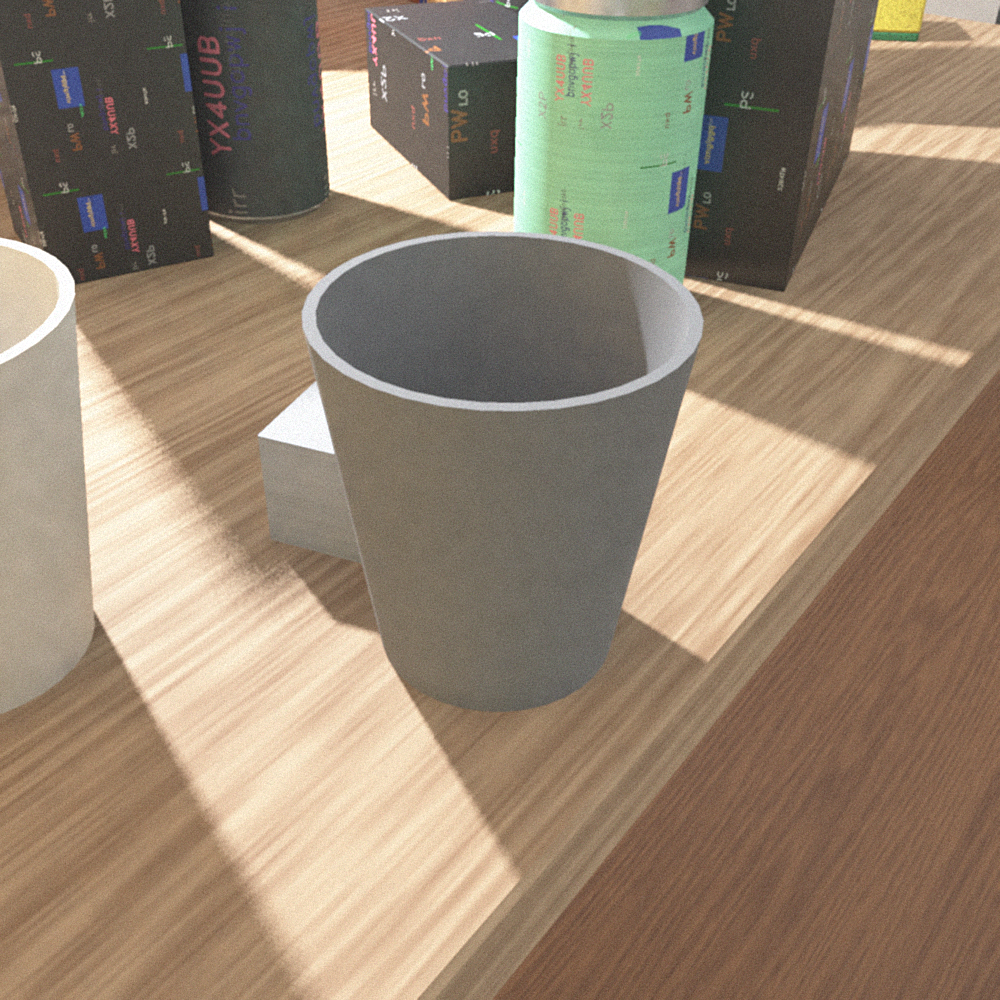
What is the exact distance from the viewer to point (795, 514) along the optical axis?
14.16 inches

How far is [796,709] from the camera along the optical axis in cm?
144.7

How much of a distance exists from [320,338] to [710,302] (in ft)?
0.900

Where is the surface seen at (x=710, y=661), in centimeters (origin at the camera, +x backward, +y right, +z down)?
(-30.5, 5.6, 4.3)

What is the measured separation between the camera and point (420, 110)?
0.582 m

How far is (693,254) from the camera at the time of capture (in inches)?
19.58

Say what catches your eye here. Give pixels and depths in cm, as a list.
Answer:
- box [447,91]: 54.2 cm

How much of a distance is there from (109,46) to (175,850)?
0.328 metres

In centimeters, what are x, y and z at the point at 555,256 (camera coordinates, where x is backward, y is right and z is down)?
(-29.2, 1.4, -6.2)

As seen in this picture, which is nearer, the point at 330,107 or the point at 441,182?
the point at 441,182

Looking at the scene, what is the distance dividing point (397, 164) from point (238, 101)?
0.408 ft

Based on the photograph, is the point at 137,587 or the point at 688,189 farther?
the point at 688,189

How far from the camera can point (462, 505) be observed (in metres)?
0.240

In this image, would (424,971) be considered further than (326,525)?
No

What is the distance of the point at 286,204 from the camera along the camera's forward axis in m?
0.538

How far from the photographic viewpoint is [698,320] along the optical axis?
255 mm

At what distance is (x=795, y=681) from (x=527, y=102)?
119.6cm

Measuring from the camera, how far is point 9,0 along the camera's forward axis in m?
0.419
